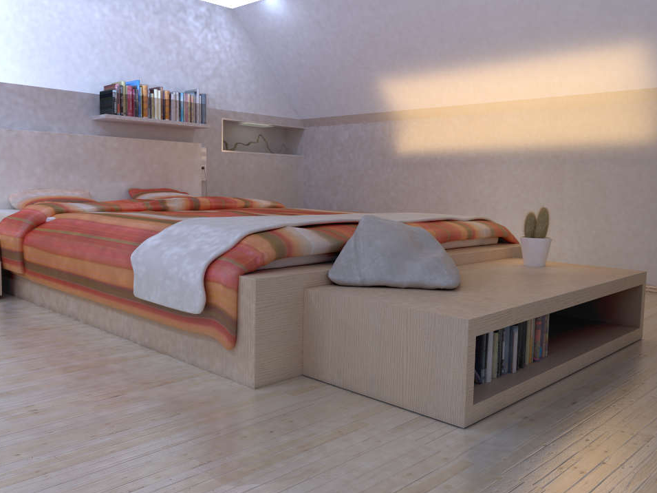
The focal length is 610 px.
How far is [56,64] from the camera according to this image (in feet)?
14.3

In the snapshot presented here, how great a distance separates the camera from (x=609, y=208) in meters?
4.16

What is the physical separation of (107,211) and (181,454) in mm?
2375

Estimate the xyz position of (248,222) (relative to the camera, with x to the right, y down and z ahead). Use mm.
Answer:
(-309, -94, 2337)

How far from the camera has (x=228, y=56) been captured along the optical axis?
5.42 m

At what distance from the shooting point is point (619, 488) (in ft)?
4.48

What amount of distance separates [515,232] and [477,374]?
2985mm

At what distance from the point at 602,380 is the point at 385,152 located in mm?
3601

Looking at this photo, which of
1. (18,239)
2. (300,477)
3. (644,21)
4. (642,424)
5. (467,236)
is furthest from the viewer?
(644,21)

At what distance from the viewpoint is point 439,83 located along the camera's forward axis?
188 inches

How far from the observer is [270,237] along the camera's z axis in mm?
2142

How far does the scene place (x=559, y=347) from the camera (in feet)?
7.71

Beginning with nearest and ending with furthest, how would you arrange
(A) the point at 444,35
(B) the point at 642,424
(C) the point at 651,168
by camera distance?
(B) the point at 642,424 → (C) the point at 651,168 → (A) the point at 444,35

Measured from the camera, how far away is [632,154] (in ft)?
13.2

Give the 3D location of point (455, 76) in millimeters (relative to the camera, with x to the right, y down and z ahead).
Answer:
(963, -1296, 4637)

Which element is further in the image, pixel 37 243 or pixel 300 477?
pixel 37 243

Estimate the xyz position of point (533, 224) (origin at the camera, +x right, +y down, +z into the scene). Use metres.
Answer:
(0.95, -0.10, 2.83)

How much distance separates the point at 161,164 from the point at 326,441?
3.79m

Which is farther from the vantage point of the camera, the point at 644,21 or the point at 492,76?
the point at 492,76

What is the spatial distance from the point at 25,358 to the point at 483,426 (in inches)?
64.8

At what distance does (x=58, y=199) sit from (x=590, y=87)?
3640 millimetres

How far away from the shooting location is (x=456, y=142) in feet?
16.2

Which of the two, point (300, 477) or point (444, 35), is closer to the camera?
point (300, 477)
